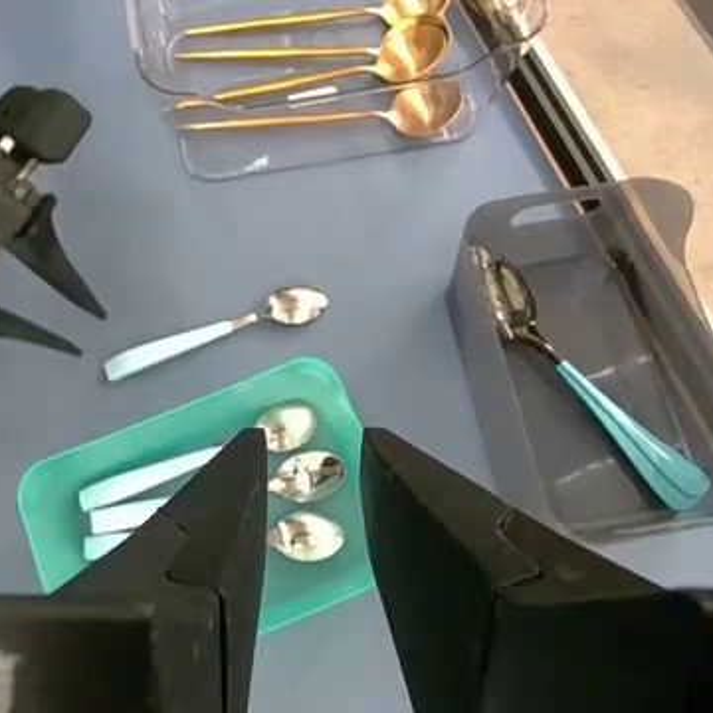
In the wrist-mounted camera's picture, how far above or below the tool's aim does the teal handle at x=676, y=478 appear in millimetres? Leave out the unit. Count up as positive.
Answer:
-150
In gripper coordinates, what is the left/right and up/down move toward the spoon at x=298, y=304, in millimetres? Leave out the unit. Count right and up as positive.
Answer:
11, -68
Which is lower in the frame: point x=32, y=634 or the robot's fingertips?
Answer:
point x=32, y=634
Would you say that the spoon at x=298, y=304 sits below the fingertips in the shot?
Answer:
no
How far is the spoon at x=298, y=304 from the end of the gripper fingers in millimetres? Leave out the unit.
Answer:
334
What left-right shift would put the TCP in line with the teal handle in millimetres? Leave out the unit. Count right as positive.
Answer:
236
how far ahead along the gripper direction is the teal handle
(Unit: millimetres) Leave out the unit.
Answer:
237
